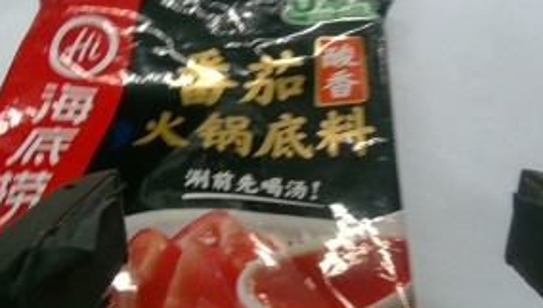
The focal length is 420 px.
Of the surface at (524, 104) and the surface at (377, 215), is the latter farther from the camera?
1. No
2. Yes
1

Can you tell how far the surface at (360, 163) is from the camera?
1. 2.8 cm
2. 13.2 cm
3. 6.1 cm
2

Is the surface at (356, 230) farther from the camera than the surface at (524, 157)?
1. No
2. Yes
1

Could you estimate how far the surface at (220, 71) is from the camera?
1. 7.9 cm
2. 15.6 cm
2

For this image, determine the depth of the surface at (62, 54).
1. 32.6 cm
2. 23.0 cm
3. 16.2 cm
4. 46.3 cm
3

